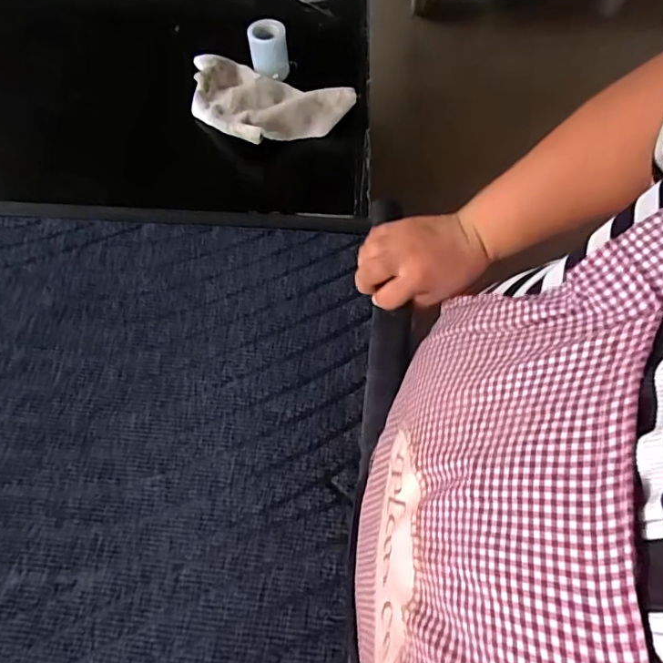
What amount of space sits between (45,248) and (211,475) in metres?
0.351

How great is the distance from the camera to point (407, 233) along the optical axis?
19.63 inches

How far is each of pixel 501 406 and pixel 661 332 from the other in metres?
0.067

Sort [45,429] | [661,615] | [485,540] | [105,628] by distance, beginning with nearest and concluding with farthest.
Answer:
[661,615]
[485,540]
[105,628]
[45,429]

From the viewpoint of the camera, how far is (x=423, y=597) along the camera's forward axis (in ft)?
0.713

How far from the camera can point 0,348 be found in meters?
0.540

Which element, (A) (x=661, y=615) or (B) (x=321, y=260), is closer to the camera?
(A) (x=661, y=615)

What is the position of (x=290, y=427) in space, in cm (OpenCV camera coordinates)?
(-3.8, 9.0, 48.4)

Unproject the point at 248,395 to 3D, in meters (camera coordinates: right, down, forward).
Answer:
(-0.081, 0.062, 0.497)

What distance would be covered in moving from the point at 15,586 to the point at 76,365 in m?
0.202

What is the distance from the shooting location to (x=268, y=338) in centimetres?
52.5

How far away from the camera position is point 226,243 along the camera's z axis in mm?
590

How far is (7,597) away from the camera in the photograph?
0.438m

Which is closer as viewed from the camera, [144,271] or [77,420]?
[77,420]

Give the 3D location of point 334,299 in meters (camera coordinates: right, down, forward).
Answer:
(0.003, -0.036, 0.550)

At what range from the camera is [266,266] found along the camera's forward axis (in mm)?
569

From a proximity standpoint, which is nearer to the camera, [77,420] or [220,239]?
[77,420]

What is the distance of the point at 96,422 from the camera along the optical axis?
1.645 ft

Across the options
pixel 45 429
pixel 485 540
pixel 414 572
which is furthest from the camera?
pixel 45 429

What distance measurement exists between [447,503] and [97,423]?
0.395 m

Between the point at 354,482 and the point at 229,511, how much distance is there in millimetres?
112

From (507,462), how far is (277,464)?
0.985 ft

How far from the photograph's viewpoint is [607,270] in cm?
20.1
